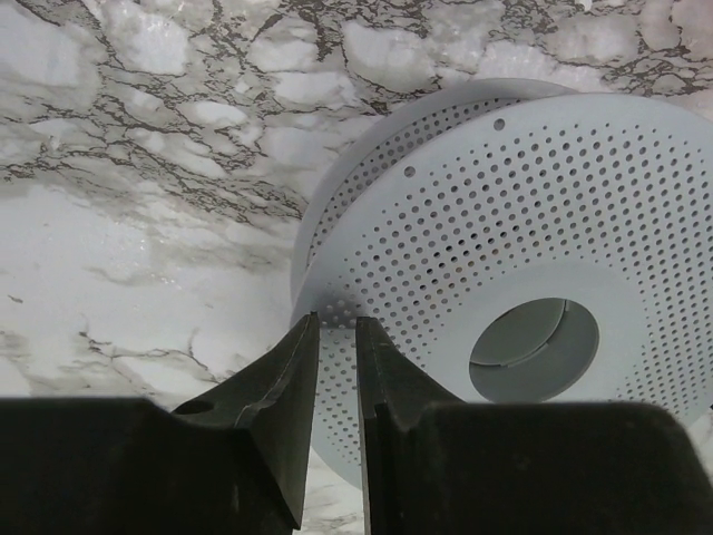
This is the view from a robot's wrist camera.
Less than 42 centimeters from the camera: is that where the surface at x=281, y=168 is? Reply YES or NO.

YES

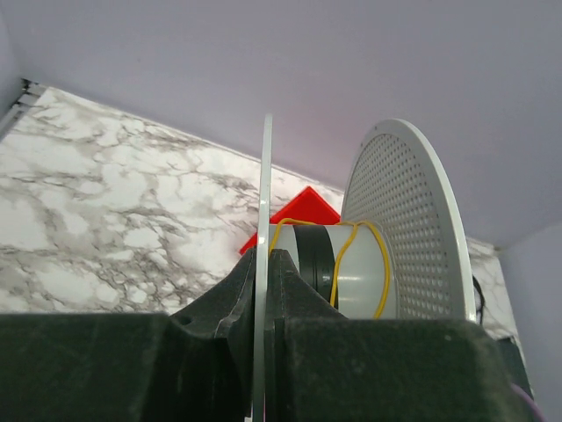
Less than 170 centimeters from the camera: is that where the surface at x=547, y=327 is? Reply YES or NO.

YES

